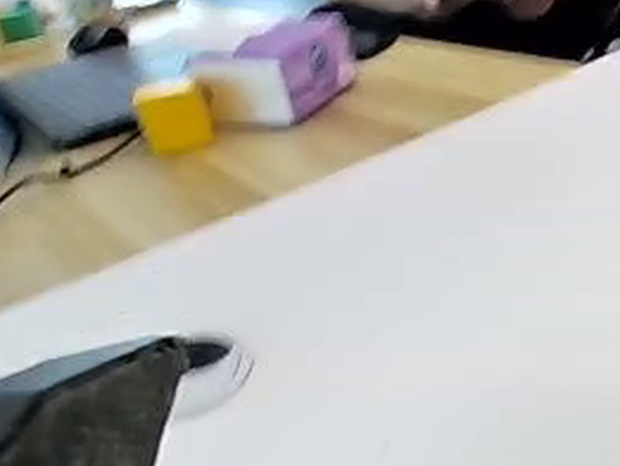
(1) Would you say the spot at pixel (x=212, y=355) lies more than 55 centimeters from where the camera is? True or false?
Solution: false
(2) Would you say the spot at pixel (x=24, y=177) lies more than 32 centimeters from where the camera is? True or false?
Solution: true
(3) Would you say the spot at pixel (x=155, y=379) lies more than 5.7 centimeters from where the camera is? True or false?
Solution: true
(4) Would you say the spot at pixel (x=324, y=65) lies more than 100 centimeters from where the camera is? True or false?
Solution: false
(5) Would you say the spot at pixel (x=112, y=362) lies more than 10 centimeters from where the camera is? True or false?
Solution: false
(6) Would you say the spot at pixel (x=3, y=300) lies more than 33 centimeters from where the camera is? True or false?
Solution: true
